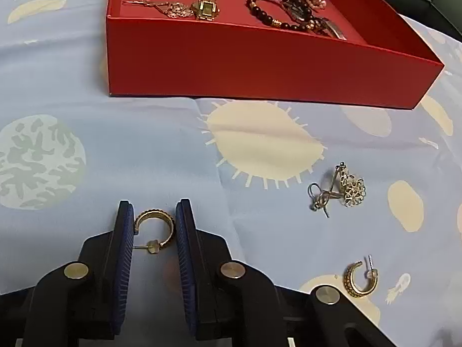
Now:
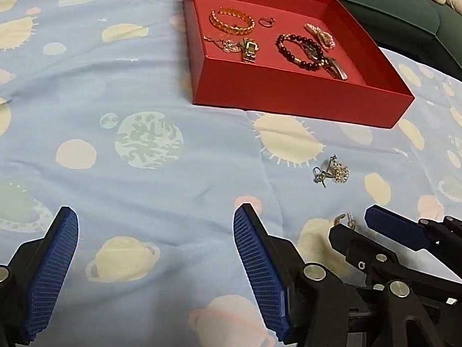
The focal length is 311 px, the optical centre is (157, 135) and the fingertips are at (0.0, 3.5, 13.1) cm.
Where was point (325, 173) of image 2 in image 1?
[328, 193]
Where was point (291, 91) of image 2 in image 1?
[266, 62]
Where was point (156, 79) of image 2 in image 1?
[63, 65]
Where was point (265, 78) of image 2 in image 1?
[222, 44]
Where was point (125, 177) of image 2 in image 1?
out of view
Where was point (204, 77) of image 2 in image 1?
[114, 50]
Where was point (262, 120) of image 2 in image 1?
[221, 113]
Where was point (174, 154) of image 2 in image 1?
[69, 183]
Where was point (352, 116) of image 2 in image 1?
[360, 95]
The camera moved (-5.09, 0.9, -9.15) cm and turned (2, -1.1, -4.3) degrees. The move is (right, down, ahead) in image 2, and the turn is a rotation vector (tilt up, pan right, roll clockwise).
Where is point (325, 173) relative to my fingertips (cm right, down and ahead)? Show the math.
In image 1: (328, 193)
Lens distortion: noticeable, but triangulation still works here
Without the rotation = (328, 193) rotated by (-2, 1.1, 4.3) degrees = (332, 218)
Parallax in y = 218 - 173 = 45 px
Pixels from centre = 218 - 135 = 83 px
Depth = (focal length · move down - pixels from centre · move ahead) / parallax = (311 · 0.9 - 83 · (-9.15)) / 45 = (279.9 - (-759.45)) / 45 = 1039.35 / 45 = 23.1 cm
Right of the camera ≈ 14.1 cm
Down from the camera ≈ 3.2 cm
Offset = (right, down, depth) - fingertips = (14.1, 3.2, 23.1) - (0.0, 3.5, 13.1) = (14.1, -0.3, 10.0) cm
Between the fingers? no
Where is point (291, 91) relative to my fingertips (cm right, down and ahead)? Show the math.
In image 1: (266, 62)
Lens distortion: too large to triangulate
Depth by eye ≈ 24.4 cm
Right of the camera ≈ 11.3 cm
Down from the camera ≈ -3.7 cm
Offset = (right, down, depth) - fingertips = (11.3, -3.7, 24.4) - (0.0, 3.5, 13.1) = (11.3, -7.2, 11.3) cm
Between the fingers? no
